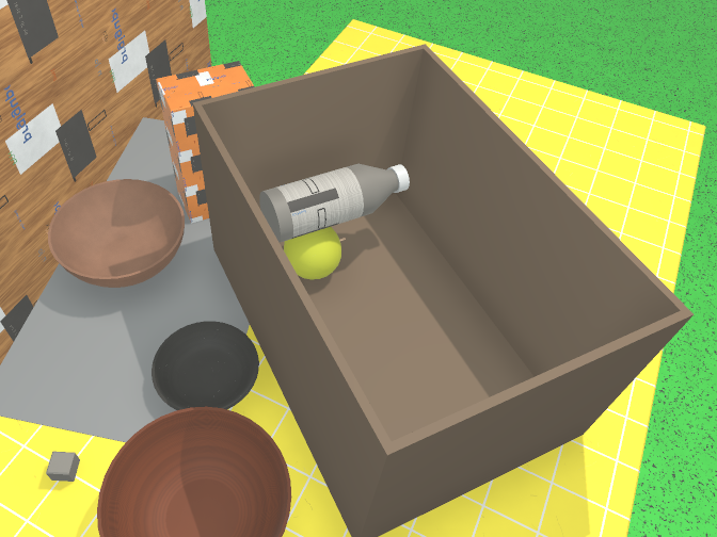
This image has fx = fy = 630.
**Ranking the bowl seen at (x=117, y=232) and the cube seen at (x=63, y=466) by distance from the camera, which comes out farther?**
Given the bowl seen at (x=117, y=232) and the cube seen at (x=63, y=466), the farther one from the lens is the bowl.

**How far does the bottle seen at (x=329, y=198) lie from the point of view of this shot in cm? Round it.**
The camera sees the bottle seen at (x=329, y=198) at a depth of 66 cm.

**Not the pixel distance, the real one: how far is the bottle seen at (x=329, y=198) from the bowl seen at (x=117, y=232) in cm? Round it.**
Straight-line distance, the bottle seen at (x=329, y=198) to the bowl seen at (x=117, y=232): 28 cm.

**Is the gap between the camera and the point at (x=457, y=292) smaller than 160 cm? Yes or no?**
Yes.

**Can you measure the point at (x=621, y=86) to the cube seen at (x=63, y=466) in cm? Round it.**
The distance separating the point at (x=621, y=86) and the cube seen at (x=63, y=466) is roughly 219 cm.

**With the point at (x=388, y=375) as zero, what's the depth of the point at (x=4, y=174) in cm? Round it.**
The depth gap between the point at (x=388, y=375) and the farther point at (x=4, y=174) is 24 cm.

